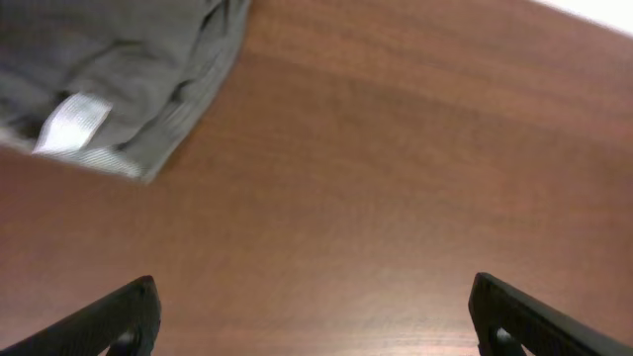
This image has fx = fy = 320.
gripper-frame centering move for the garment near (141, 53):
12.1 cm to the left, 5.3 cm up
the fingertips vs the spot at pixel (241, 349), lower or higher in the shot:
higher
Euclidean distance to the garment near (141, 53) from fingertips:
21.0 cm
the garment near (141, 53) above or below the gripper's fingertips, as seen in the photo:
above
